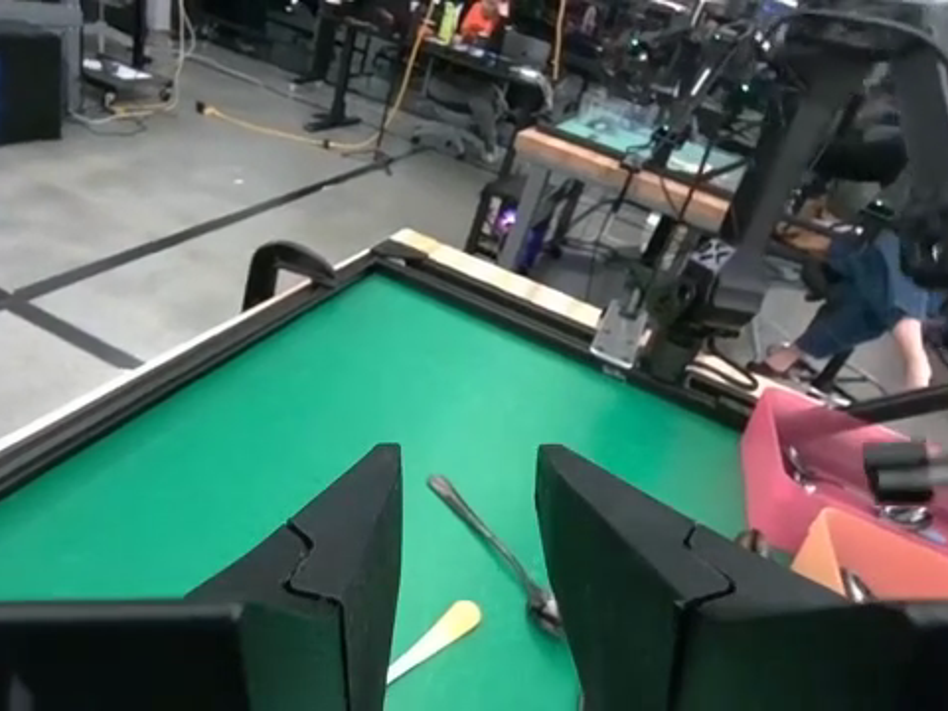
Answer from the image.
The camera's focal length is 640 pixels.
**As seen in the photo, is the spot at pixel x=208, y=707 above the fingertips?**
No.

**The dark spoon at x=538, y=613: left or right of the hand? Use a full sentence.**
For alignment with the dark spoon at x=538, y=613, the direction of travel is right.

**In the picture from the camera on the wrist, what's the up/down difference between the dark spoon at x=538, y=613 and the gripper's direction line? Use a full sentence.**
Relative to where the jaws point in the wrist view, the dark spoon at x=538, y=613 is 23.8 cm down.

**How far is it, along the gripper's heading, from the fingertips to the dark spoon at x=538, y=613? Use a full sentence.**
Only counting the approach direction, the dark spoon at x=538, y=613 is forward of the fingertip plane by 23.5 cm.

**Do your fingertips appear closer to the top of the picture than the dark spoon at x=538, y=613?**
Yes.

